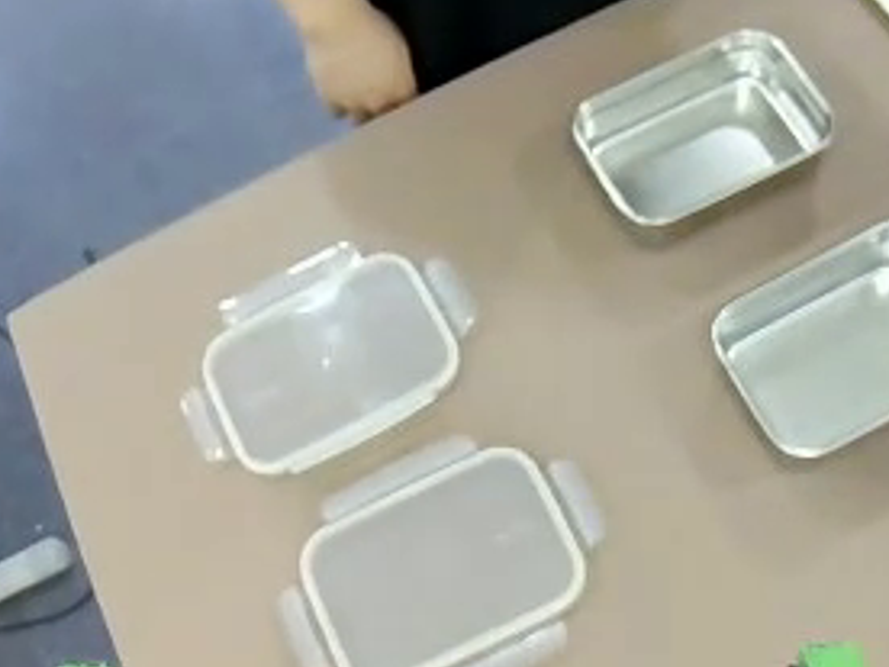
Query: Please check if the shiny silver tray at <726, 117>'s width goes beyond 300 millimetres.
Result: no
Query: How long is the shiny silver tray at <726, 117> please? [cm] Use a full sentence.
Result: A ruler laid along the shiny silver tray at <726, 117> would read about 18.8 centimetres.
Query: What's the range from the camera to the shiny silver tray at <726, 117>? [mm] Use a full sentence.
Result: The estimated depth of the shiny silver tray at <726, 117> from the camera is 931 millimetres.
